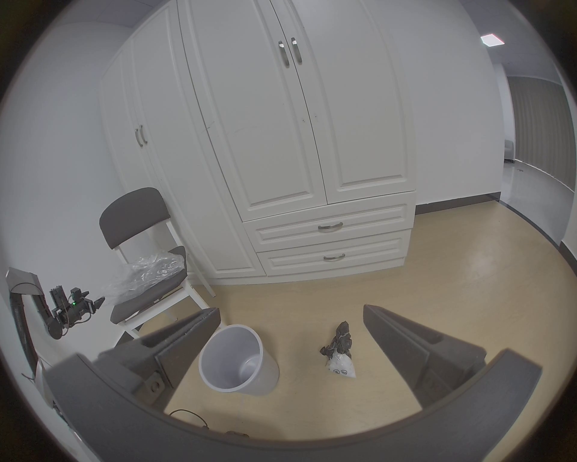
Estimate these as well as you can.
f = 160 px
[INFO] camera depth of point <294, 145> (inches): 20.9
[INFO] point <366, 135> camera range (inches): 18.7
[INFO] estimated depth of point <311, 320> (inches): 26.4
